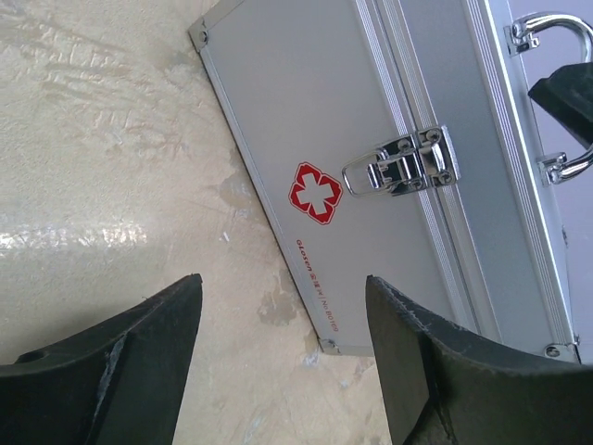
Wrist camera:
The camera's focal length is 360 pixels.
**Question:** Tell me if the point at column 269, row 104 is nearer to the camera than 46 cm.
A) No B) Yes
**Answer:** B

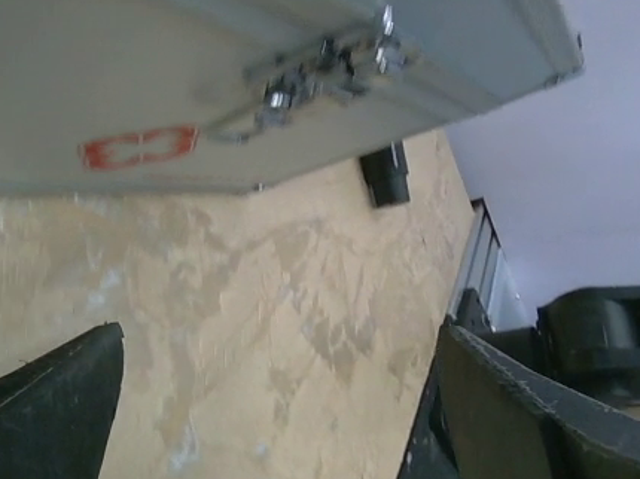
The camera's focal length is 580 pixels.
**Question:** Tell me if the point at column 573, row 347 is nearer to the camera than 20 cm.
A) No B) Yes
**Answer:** A

